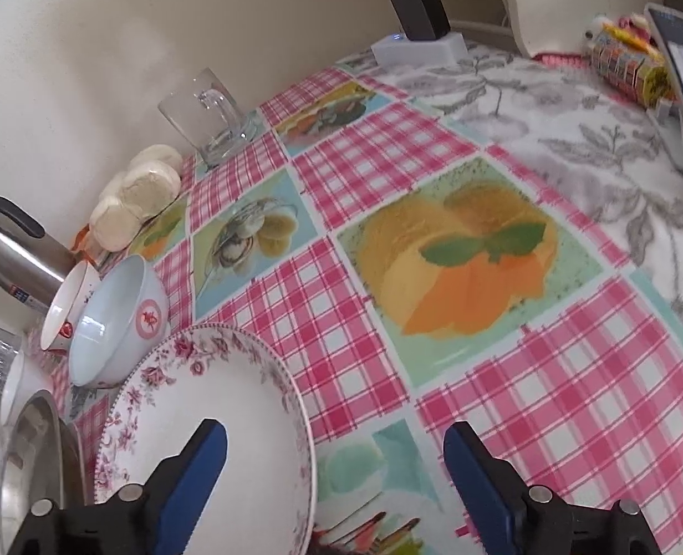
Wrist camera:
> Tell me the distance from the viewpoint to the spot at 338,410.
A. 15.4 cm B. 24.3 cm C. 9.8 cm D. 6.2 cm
A. 15.4 cm
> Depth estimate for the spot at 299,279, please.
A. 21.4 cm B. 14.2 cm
A. 21.4 cm
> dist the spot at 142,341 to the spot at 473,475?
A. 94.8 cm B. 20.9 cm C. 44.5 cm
B. 20.9 cm
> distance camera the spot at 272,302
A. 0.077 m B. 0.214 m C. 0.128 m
B. 0.214 m
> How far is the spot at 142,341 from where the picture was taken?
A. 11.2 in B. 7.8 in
B. 7.8 in
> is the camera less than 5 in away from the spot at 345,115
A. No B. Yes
A. No
